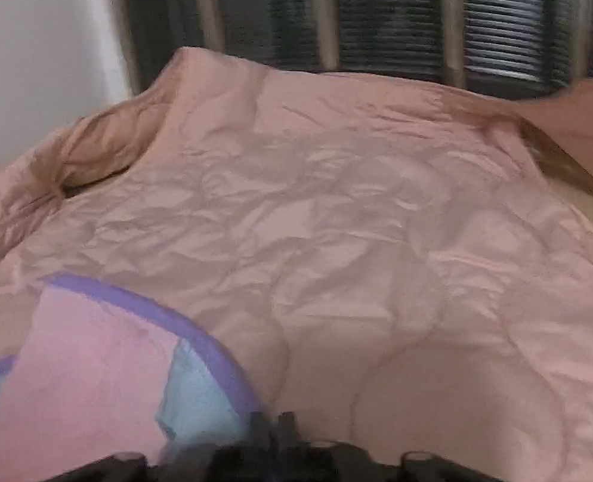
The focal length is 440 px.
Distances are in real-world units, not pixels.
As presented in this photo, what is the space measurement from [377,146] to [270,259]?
0.572ft

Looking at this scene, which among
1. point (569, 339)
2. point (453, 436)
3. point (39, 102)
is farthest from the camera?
point (39, 102)

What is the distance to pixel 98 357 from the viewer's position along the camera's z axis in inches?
7.58

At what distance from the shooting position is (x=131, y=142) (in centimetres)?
41.6

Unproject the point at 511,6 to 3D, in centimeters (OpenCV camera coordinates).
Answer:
(22.3, -25.5, 38.0)

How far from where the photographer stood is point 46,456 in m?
0.146

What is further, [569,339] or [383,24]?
[383,24]

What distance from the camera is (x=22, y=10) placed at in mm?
484

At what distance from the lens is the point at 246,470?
89 millimetres

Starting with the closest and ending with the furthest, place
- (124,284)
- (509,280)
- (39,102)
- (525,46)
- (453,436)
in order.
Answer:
(453,436) < (509,280) < (124,284) < (525,46) < (39,102)

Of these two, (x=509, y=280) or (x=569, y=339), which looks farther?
(x=509, y=280)

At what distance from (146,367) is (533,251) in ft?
0.720

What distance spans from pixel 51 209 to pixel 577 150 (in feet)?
1.433

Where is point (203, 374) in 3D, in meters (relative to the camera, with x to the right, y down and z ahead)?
(-0.038, 0.054, 0.175)

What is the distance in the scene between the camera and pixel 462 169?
0.328 meters

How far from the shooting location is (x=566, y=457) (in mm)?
129

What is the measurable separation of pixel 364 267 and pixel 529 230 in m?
0.115

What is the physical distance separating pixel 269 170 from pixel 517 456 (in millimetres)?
272

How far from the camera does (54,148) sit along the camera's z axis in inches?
14.17

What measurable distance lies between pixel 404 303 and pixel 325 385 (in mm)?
62

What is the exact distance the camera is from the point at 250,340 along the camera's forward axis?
0.642 feet

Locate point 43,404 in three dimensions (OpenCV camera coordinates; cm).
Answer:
(-11.6, 7.1, 17.0)
